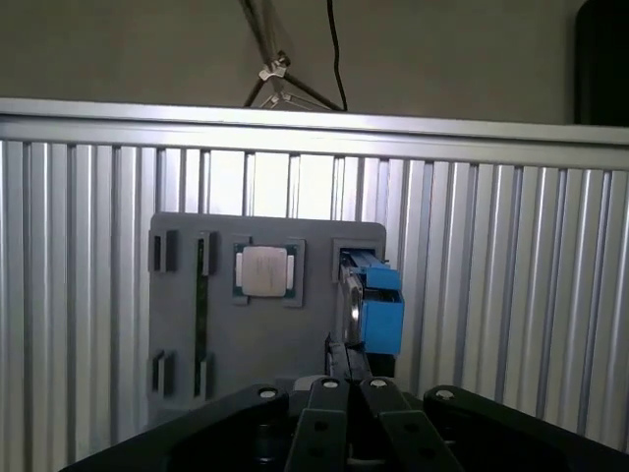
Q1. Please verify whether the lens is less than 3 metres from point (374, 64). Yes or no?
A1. yes

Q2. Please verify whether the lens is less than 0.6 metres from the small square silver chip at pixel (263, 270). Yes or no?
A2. yes

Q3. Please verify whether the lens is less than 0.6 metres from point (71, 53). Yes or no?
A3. no

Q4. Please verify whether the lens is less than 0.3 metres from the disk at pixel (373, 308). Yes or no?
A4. yes

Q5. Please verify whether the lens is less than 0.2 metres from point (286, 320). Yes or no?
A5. no

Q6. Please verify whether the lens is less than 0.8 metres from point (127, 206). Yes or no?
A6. yes

